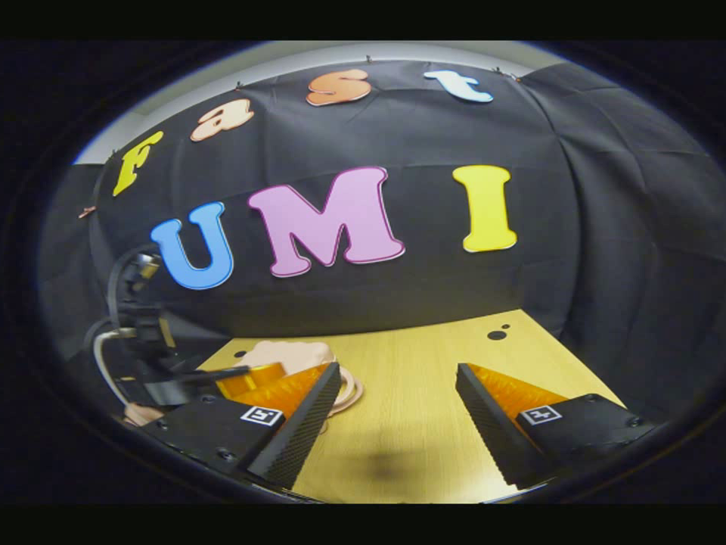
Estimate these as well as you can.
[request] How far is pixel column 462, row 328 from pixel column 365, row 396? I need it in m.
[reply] ~0.367 m
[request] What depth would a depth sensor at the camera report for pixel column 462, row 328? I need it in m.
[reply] ~0.618 m
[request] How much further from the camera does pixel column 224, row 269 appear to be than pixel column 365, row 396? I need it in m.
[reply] ~0.177 m
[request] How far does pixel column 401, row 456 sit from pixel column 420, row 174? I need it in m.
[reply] ~0.662 m
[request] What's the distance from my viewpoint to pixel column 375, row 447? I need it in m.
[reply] ~0.288 m
